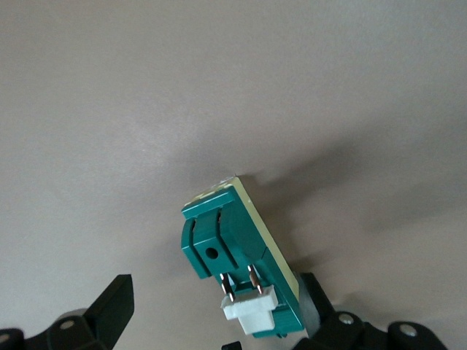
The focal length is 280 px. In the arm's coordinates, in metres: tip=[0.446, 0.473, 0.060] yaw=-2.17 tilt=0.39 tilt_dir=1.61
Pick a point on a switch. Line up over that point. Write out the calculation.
Switch: pixel (238, 255)
Where the gripper would land: (225, 263)
Gap right in the picture ≈ 0.009 m
Gap up in the picture ≈ 0.007 m
Picture right, in the arm's axes = (cos(yaw), sin(yaw)) = (cos(-2.17), sin(-2.17)) = (-0.564, -0.826)
Picture up, in the arm's axes = (-sin(yaw), cos(yaw)) = (0.826, -0.564)
Move = gap right * picture right + gap up * picture up = 0.009 * (-0.564, -0.826) + 0.007 * (0.826, -0.564) = (0.001, -0.011) m
Goal = tip + move = (0.446, 0.473) + (0.001, -0.011) = (0.447, 0.462) m
Length of the move = sqrt(0.001^2 + (-0.011)^2) = 0.011 m
Lined up to begin with (within 0.02 m)? 0.011 < 0.02, so yes
